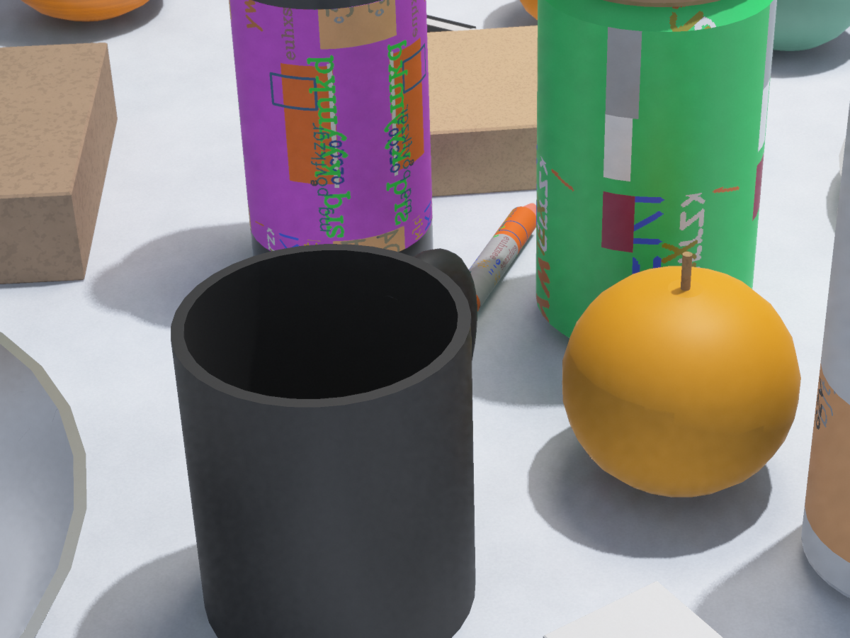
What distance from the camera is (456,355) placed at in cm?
39.1

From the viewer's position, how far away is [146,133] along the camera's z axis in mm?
665

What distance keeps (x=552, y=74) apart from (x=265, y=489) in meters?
0.16

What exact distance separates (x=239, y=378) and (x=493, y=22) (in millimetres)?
343

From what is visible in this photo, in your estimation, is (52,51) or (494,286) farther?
(52,51)

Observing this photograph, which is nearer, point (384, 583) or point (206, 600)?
point (384, 583)

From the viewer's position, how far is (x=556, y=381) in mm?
521

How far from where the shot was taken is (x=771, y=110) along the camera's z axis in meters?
0.67

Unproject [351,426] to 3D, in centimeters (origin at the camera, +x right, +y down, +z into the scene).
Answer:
(-1.6, 2.3, 37.9)

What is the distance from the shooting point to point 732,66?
0.48m

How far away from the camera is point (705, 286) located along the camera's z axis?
45.4 cm

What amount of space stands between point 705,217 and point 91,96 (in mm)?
234

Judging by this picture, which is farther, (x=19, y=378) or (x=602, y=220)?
(x=602, y=220)

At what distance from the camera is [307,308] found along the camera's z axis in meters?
0.44

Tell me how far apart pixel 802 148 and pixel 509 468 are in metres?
0.22

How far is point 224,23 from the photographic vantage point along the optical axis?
2.462 ft

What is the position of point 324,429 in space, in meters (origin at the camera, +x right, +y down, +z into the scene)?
(-0.021, 0.024, 0.379)

